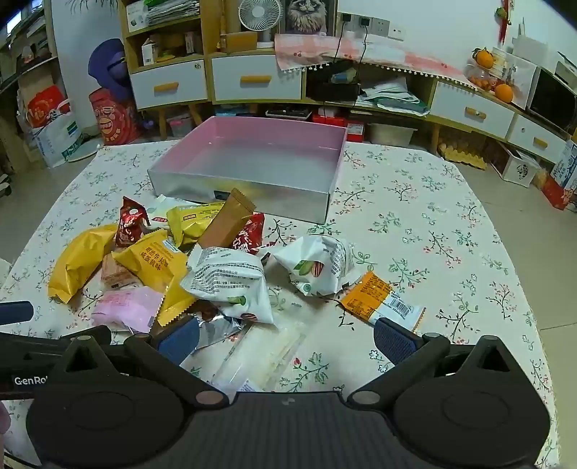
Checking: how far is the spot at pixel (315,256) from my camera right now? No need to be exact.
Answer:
~23 centimetres
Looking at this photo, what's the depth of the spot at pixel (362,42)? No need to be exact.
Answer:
~80 centimetres
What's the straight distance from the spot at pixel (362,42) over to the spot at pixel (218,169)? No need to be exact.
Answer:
~92 centimetres
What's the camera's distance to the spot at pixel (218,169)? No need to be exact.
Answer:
~40 centimetres
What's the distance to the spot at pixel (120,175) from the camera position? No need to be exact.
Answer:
~41 centimetres
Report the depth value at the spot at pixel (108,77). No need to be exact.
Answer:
~84 centimetres
